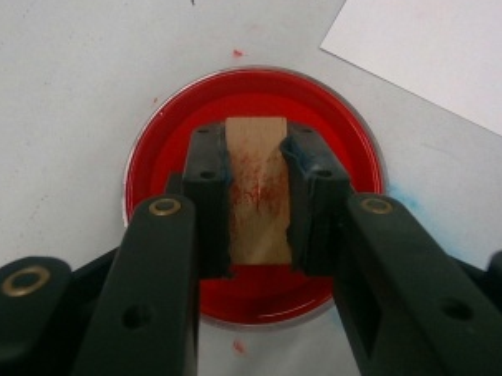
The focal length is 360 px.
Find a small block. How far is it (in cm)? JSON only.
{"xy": [257, 191], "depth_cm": 10.0}
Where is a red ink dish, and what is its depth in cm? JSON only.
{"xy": [164, 144], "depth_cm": 11.3}
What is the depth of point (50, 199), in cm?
12.9
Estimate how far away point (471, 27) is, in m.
0.121
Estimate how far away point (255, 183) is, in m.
0.100
